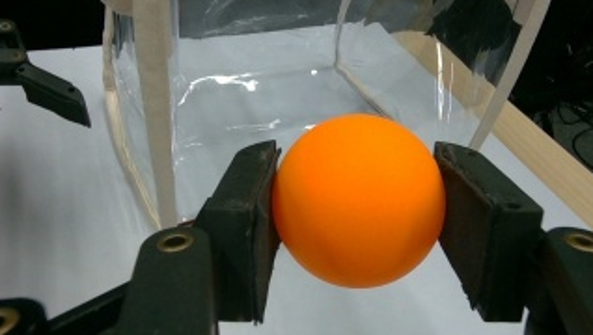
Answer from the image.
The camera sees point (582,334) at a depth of 5.1cm.
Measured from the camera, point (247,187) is 8.1cm away.
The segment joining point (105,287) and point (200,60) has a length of 25.6cm.
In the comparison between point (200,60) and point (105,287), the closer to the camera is point (105,287).
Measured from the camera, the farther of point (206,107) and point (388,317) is point (206,107).
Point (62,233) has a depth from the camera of 28.2cm.
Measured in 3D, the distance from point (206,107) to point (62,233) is 16.1cm.
